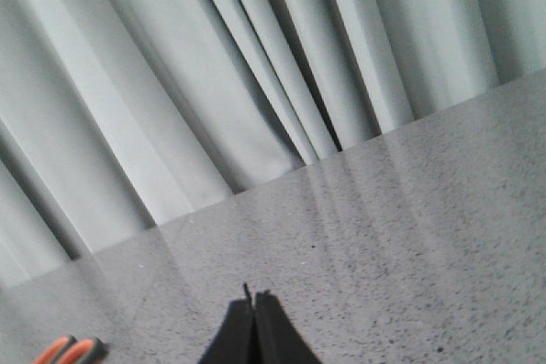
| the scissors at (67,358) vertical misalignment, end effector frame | 18.1 centimetres down |
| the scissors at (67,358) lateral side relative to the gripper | left |
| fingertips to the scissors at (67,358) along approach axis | 21.7 centimetres |
